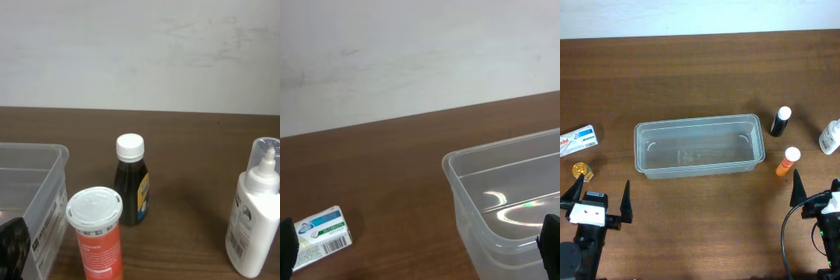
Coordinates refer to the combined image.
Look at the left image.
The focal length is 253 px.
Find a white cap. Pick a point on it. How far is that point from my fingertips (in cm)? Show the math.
Where the fingertips would meet: pixel (149, 231), depth ≈ 9.5 cm
White cap: pixel (130, 148), depth ≈ 26.1 cm
Forward = object depth - fingertip depth = 26.1 - 9.5 = 16.6 cm
Right of the fingertips ≈ -2.0 cm
Down from the fingertips ≈ -2.6 cm
Straight-line distance = √(forward² + right² + down²) = √(16.6² + (-2.0)² + (-2.6)²) = 16.9 cm
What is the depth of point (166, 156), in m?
0.45
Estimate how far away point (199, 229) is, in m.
0.31
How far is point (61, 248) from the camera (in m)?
0.28
